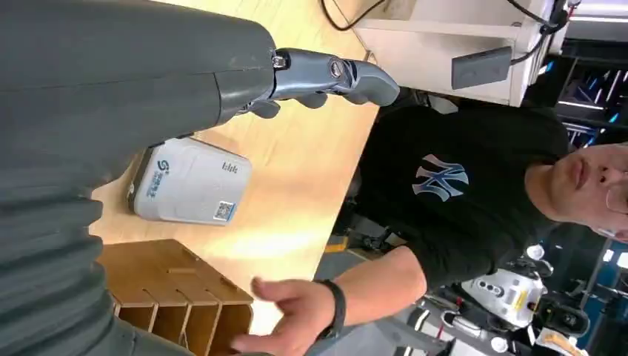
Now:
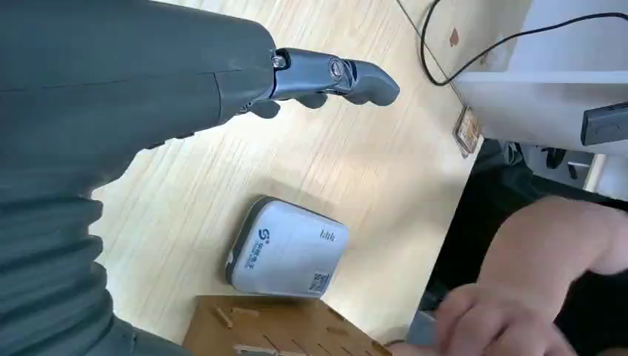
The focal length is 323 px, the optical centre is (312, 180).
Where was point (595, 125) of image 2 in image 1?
[459, 71]
